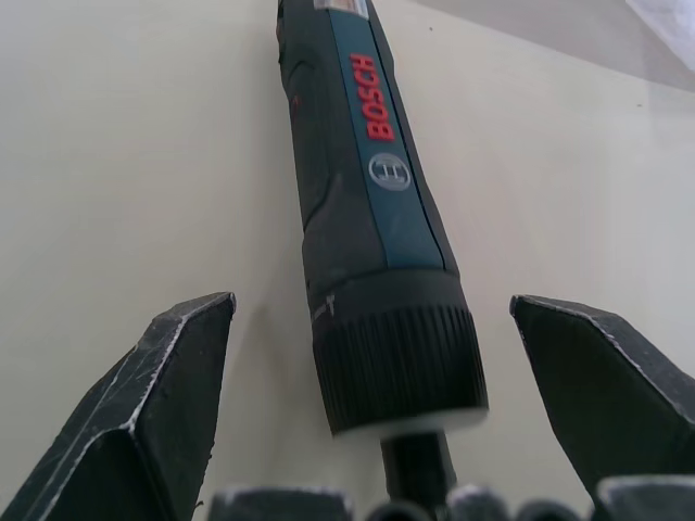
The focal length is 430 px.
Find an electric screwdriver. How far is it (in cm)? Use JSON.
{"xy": [396, 355], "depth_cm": 8.3}
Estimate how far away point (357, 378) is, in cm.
8.5
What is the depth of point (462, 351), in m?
0.084
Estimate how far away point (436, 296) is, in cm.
8.7
